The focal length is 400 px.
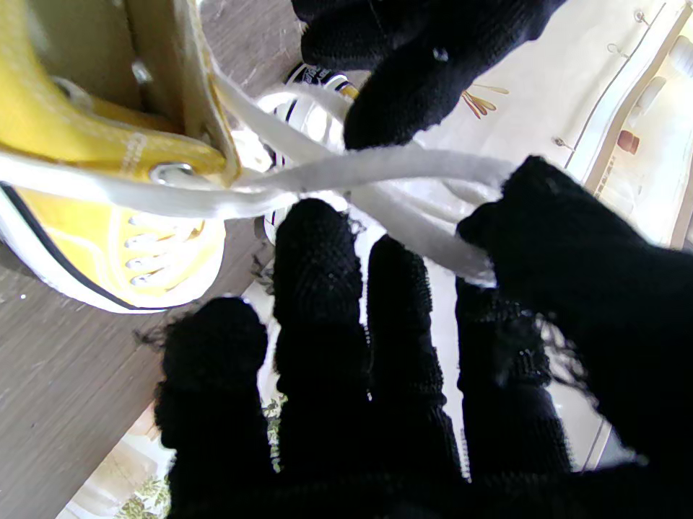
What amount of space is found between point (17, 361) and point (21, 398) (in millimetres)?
42

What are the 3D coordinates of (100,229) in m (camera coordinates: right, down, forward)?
(-0.090, -0.011, 0.153)

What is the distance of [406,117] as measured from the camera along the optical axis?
0.363 feet

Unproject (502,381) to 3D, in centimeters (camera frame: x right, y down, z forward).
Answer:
(4.5, 3.5, 11.0)

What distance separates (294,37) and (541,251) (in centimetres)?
24.8

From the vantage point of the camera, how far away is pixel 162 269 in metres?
0.204

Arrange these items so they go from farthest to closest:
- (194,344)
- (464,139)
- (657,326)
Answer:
(464,139) > (194,344) > (657,326)

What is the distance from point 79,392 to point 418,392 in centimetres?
31.1

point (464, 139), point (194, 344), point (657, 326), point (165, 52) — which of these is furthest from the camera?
point (464, 139)

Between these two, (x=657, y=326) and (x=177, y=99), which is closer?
(x=657, y=326)

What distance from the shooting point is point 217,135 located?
120mm

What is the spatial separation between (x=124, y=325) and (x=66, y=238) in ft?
0.616

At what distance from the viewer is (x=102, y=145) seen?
0.101m

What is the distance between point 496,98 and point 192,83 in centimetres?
62.7

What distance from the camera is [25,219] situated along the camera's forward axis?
0.140 m

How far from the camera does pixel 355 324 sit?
0.100 meters

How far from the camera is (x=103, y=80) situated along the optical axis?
0.139m

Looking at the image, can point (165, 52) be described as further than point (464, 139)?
No

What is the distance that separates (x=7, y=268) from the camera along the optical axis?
0.184 metres

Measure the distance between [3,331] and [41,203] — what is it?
0.117m

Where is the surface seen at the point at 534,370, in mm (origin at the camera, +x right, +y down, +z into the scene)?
(55, 32, 110)

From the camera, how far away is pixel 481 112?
0.627m

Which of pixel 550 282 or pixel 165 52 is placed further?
pixel 165 52
